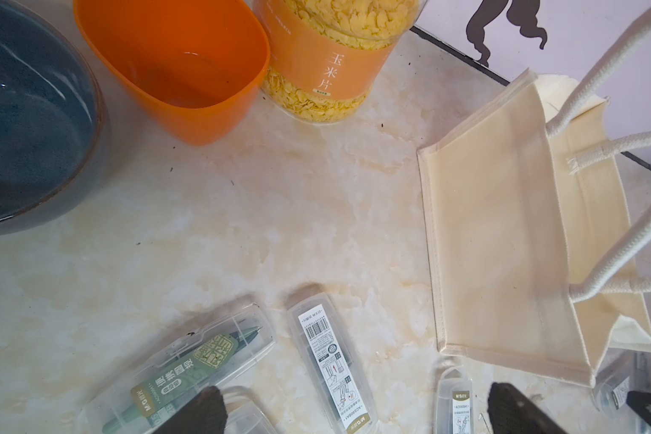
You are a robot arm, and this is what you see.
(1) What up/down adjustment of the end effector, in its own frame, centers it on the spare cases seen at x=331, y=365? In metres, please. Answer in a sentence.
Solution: It's 0.119 metres down in the gripper's frame.
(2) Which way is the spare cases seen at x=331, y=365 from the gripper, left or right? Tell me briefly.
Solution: Easy: left.
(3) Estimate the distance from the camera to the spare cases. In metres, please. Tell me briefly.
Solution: Roughly 0.256 metres.
